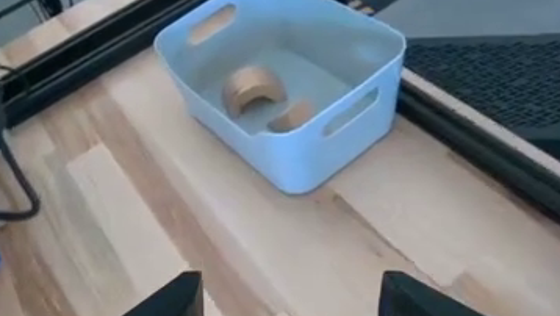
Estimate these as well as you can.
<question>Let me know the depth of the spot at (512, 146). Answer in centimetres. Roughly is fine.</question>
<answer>41</answer>
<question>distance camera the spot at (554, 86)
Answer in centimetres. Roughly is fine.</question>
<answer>83</answer>
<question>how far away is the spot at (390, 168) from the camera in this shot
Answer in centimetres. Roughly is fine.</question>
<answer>43</answer>
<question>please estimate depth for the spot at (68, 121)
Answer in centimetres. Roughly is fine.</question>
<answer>55</answer>
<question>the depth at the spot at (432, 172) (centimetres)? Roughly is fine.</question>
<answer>42</answer>
